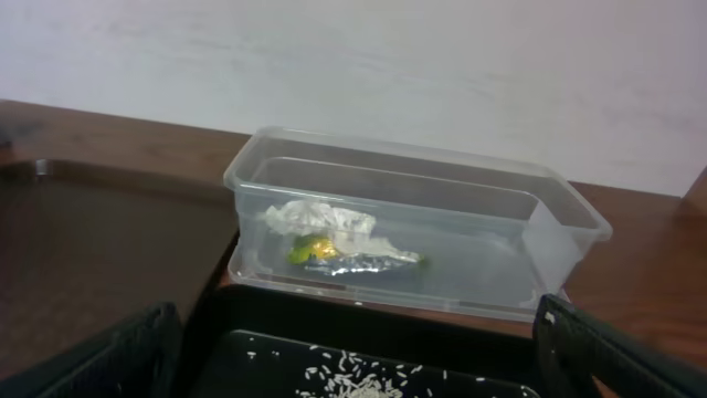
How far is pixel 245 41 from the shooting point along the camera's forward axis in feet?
1.777

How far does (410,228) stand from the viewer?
0.311 m

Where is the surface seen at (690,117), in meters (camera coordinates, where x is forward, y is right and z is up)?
(0.547, 0.525, 0.123)

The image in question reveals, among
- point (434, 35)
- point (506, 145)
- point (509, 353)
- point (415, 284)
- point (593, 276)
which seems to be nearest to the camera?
point (509, 353)

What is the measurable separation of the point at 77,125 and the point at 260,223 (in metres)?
0.458

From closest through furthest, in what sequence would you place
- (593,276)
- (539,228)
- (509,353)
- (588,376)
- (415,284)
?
(588,376), (509,353), (415,284), (539,228), (593,276)

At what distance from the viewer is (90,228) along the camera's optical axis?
358mm

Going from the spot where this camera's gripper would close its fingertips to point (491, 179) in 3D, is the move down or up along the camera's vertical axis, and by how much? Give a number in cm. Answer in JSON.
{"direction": "up", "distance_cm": 5.5}

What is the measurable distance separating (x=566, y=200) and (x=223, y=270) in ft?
1.100

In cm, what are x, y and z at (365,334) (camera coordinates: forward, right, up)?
(27.0, 1.1, -10.3)

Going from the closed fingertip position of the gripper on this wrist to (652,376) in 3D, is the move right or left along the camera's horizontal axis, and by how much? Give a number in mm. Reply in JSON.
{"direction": "right", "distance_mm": 49}

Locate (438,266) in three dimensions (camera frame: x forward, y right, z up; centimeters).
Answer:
(37.1, 9.1, -7.2)

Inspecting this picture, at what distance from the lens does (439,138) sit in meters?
0.593

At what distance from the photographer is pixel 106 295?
290 mm

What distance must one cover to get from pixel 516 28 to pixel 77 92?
27.87 inches

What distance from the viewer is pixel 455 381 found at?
0.861ft

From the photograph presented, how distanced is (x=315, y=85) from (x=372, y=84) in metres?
0.091

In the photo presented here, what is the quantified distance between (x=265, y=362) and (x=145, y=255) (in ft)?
0.544

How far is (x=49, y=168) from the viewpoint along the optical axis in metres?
0.428

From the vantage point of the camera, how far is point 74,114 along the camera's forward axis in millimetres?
602

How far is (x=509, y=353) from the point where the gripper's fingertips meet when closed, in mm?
216

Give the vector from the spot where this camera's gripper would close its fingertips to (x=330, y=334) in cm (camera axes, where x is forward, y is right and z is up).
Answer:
(17.8, -1.5, -6.9)

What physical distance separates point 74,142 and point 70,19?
0.645ft

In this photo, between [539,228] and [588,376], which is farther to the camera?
[539,228]

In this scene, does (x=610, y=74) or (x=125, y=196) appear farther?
(x=610, y=74)

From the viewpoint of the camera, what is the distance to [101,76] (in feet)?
1.924

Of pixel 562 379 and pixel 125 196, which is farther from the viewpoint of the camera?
pixel 125 196
